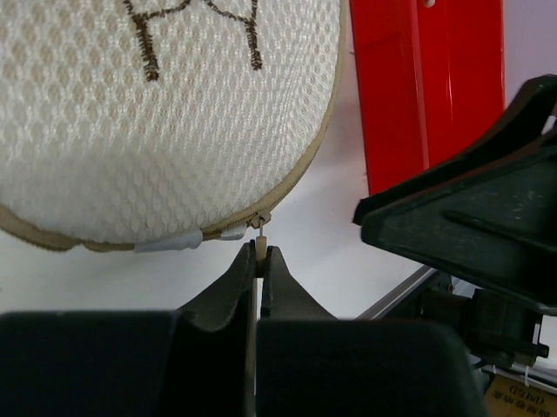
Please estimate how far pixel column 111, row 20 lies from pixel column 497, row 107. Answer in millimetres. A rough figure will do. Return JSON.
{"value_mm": 579}
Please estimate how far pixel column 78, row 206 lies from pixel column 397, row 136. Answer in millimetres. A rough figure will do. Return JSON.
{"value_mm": 328}
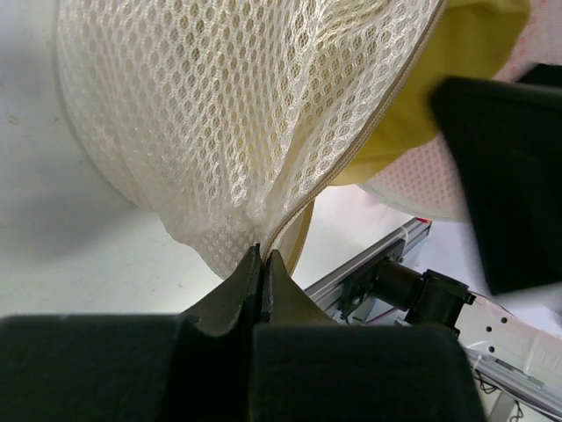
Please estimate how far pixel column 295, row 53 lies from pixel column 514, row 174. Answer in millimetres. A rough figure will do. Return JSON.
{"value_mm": 80}
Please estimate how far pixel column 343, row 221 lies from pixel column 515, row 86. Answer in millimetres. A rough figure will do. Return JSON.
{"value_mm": 292}
